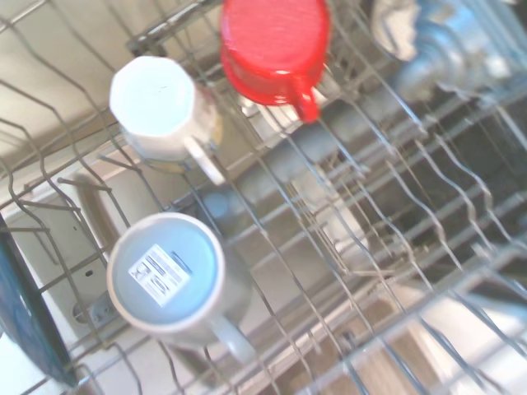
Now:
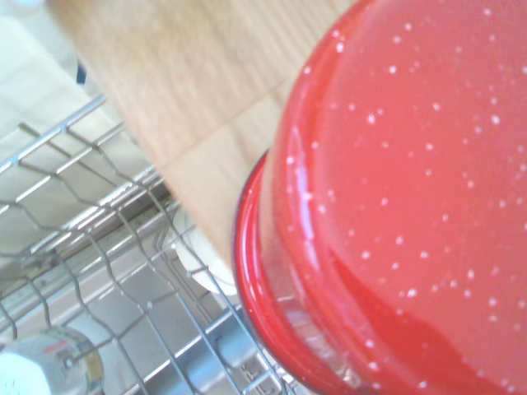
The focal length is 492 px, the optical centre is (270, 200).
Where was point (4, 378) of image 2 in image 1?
[165, 90]
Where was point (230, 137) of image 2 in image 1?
out of view
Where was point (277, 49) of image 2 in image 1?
out of view
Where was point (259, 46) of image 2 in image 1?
out of view
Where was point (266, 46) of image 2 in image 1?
out of view
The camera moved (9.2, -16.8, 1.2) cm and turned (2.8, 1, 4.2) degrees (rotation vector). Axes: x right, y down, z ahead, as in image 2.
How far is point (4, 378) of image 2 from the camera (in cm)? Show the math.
Same point in image 1: (165, 90)
Lens distortion: small
With the camera's turn undone = (165, 90) rotated by (-2.8, -1, -4.2) degrees = (150, 123)
Disparity in y = 123 - 378 = -255 px
Pixels from centre = 123 - 200 = -77 px
Depth = (focal length * move down - pixels from centre * move ahead) / disparity = (492 * (-16.8) - (-77) * 1.2) / (-255) = (-8265.6 - (-92.4)) / (-255) = -8173.2 / (-255) = 32.1 cm
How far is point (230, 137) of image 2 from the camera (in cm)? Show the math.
Same point in image 1: out of view, so can't triangulate
Depth ≈ 16.0 cm
